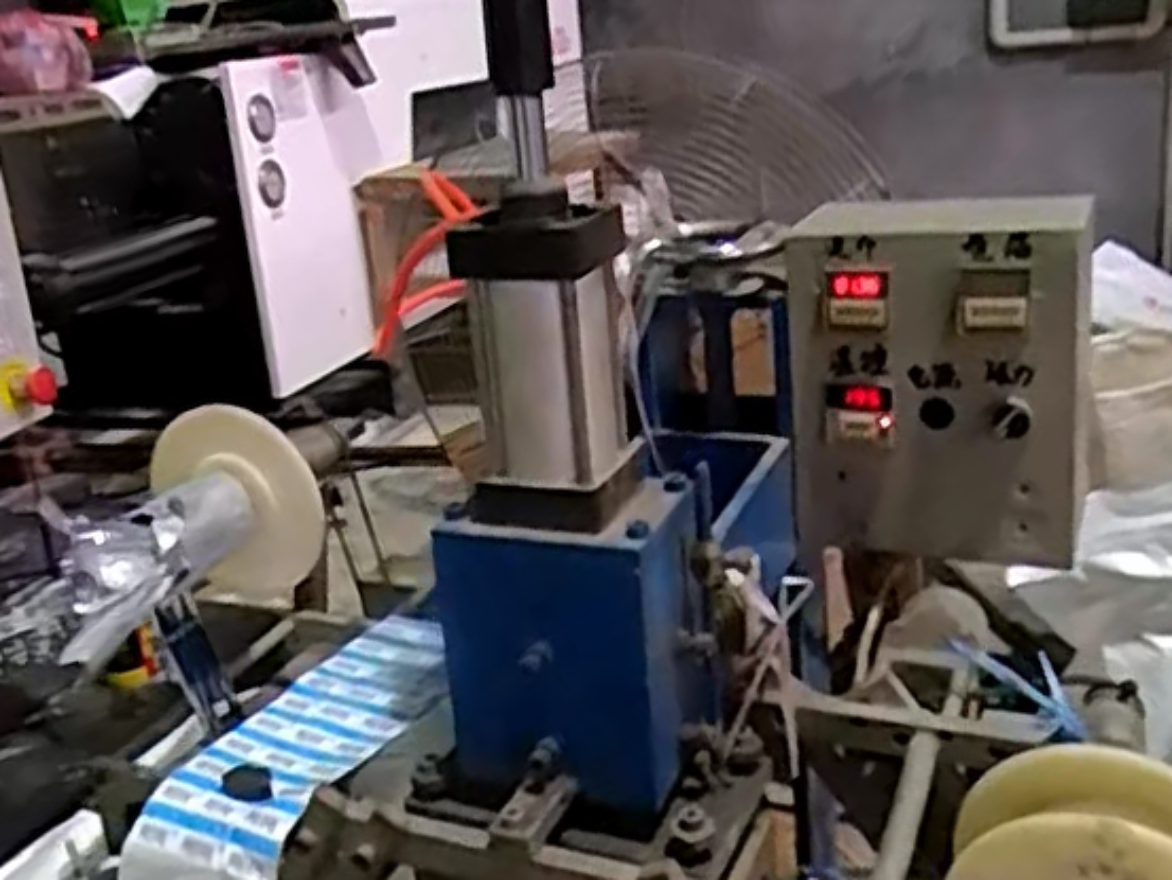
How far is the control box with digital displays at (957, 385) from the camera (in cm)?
92.2
